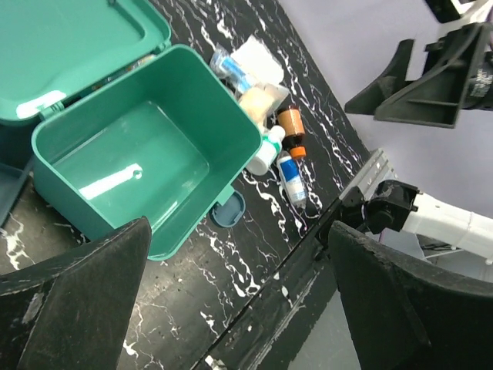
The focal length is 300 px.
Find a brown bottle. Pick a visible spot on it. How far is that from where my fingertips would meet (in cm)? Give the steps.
Where the fingertips would meet: at (237, 225), depth: about 14.9 cm
Brown bottle: at (290, 121), depth: about 57.0 cm
Ahead = object depth - fingertip depth = 57.0 - 14.9 = 42.1 cm
Right of the fingertips: about 9.4 cm
Down from the fingertips: about -14.3 cm
Total distance = sqrt(ahead^2 + right^2 + down^2) = sqrt(42.1^2 + 9.4^2 + (-14.3)^2) = 45.4 cm
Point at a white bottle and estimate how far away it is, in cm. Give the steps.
Pixel: (291, 180)
Opposite edges: (281, 152), (301, 207)
Apparent span = sqrt((301 - 281)^2 + (207 - 152)^2) = 59 px
Actual span: about 10.9 cm
Distance = focal length * actual span / apparent span = 300 * 10.9 / 59 = 55.4 cm
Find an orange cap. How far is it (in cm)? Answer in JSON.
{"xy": [298, 152], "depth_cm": 56.9}
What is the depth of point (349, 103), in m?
0.401
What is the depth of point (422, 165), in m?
0.773
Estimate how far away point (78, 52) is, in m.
0.303
